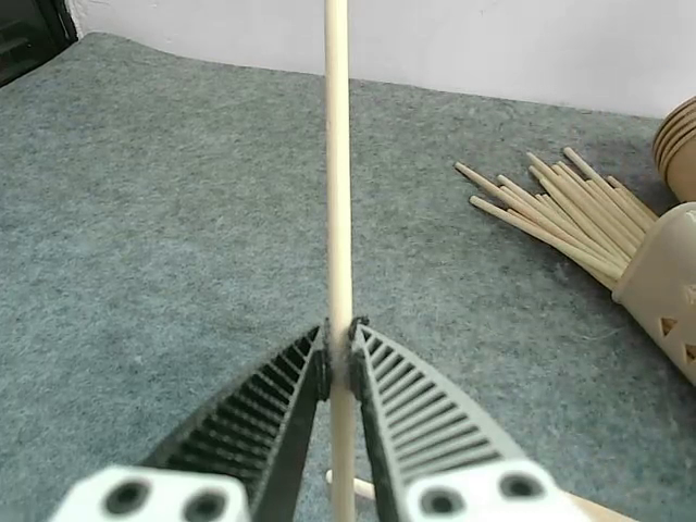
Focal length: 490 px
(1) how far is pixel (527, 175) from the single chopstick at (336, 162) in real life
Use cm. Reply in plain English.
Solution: A straight line from the single chopstick at (336, 162) to pixel (527, 175) would be 27.4 cm long.
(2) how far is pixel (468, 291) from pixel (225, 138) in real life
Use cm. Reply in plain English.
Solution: A straight line from pixel (225, 138) to pixel (468, 291) would be 24.1 cm long.
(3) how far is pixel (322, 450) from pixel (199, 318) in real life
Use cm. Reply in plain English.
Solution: A straight line from pixel (199, 318) to pixel (322, 450) would be 10.8 cm long.
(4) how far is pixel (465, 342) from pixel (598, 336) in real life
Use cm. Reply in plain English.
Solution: A straight line from pixel (598, 336) to pixel (465, 342) would be 7.1 cm long.
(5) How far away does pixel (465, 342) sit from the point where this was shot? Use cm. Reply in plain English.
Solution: From the lens, pixel (465, 342) is about 26.4 cm away.
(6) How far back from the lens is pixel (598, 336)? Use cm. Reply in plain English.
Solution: The distance between the lens and pixel (598, 336) is 26.5 cm.
